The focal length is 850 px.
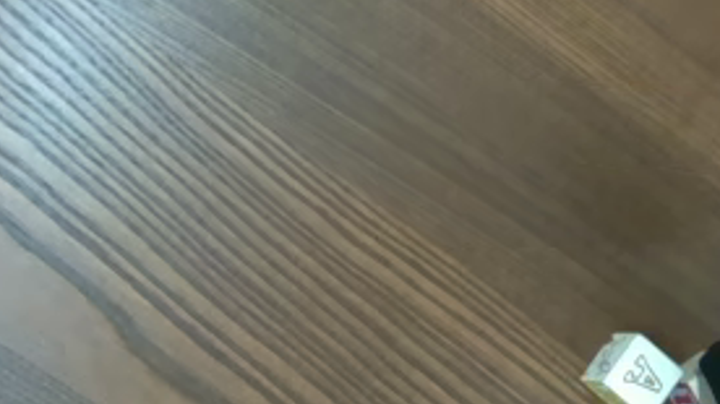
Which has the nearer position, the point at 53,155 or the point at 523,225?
the point at 53,155

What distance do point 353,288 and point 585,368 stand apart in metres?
0.123

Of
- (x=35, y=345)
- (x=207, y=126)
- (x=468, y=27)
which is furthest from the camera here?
(x=468, y=27)

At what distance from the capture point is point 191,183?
1.313 ft

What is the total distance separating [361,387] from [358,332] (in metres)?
0.026

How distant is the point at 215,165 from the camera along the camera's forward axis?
0.403 meters

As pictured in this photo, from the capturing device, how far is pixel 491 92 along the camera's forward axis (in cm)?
43.2

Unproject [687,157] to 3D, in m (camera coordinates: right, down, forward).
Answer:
(0.173, -0.023, 0.444)

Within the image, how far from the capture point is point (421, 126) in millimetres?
423

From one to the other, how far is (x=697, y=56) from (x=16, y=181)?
352 mm

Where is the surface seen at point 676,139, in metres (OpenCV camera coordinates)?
(0.168, -0.033, 0.445)

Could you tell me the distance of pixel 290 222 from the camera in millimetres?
405

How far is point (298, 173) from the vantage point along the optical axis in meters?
0.409

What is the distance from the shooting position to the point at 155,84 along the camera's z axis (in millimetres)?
405

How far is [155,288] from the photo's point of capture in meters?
0.390

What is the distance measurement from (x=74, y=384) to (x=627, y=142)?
296 mm

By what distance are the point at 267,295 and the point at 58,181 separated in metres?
0.109

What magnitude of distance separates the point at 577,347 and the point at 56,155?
26.6cm

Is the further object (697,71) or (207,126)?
(697,71)

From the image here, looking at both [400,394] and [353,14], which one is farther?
[353,14]

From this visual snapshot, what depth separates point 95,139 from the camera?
0.396 metres

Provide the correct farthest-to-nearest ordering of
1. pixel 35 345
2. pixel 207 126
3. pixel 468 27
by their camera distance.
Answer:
pixel 468 27 → pixel 207 126 → pixel 35 345

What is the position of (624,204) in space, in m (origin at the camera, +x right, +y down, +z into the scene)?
(0.137, 0.001, 0.434)
